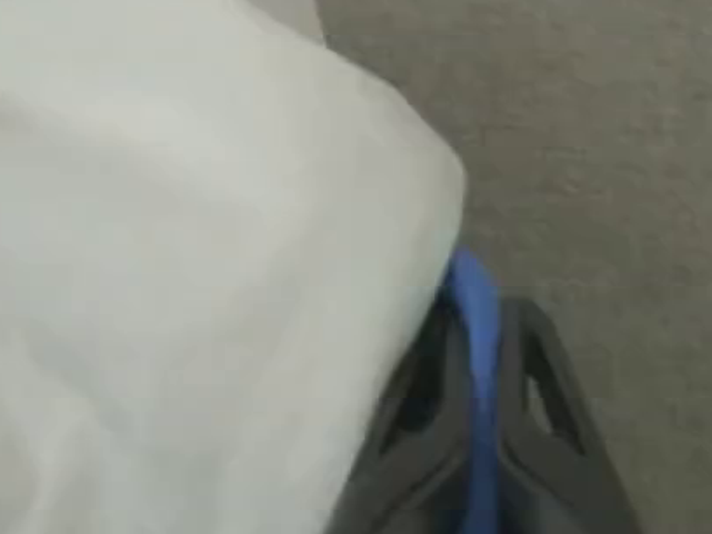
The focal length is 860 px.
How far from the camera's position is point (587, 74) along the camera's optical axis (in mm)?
201

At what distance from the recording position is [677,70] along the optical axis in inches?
7.70

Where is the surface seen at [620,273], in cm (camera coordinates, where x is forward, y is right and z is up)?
(17.6, 5.5, -0.2)

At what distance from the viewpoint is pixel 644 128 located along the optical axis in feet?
0.624

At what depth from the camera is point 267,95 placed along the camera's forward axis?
13.4cm

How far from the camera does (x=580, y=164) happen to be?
189mm

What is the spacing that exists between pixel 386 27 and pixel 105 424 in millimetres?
128

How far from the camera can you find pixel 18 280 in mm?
150

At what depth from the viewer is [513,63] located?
0.207 m

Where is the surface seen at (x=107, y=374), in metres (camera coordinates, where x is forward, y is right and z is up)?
(0.140, -0.038, -0.016)

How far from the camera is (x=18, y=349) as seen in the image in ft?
0.490

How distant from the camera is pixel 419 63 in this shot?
0.213m

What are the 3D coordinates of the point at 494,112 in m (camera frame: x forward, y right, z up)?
(0.201, 0.033, 0.037)

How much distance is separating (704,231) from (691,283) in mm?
13
